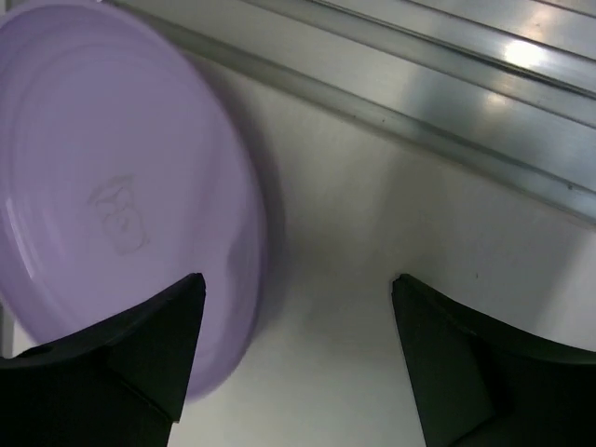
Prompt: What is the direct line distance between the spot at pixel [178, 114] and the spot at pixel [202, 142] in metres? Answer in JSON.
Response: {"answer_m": 0.018}

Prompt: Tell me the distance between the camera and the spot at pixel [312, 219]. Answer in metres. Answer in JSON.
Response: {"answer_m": 0.163}

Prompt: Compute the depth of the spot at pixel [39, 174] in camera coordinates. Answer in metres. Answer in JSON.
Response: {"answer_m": 0.217}

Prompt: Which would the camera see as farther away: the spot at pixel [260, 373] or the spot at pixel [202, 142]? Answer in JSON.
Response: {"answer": "spot at pixel [260, 373]"}

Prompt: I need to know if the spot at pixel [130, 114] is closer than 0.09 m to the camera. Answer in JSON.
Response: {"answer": false}

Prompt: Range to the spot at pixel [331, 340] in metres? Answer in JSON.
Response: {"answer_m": 0.174}

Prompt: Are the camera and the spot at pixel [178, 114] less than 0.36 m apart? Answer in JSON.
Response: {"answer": true}

